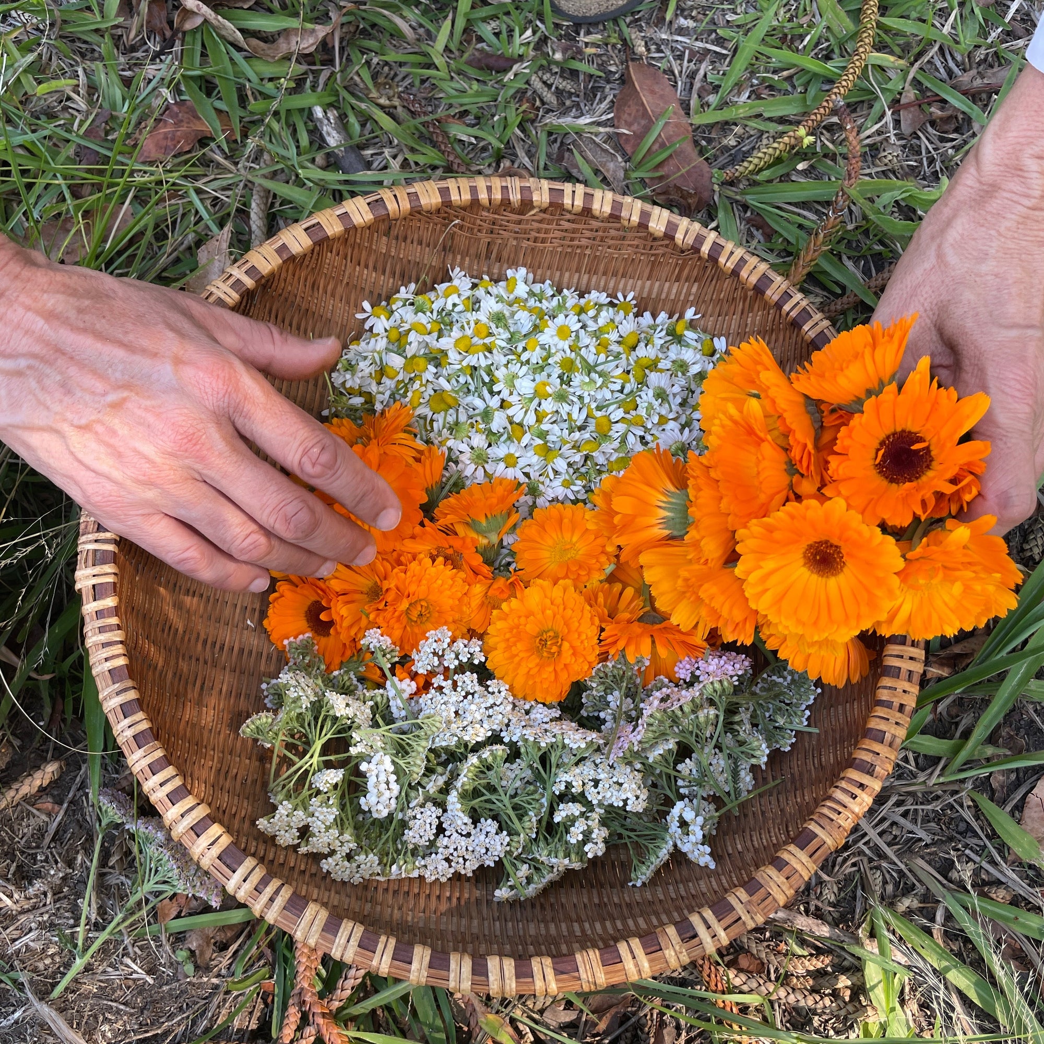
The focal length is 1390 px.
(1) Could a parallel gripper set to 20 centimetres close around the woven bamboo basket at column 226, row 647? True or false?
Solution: False
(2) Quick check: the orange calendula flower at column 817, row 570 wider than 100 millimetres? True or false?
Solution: False
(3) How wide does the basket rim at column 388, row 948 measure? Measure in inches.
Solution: 12.0 inches, roughly.
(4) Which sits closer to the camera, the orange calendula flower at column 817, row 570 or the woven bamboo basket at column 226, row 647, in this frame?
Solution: The orange calendula flower.
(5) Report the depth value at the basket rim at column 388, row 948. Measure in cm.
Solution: Roughly 50.2 centimetres.
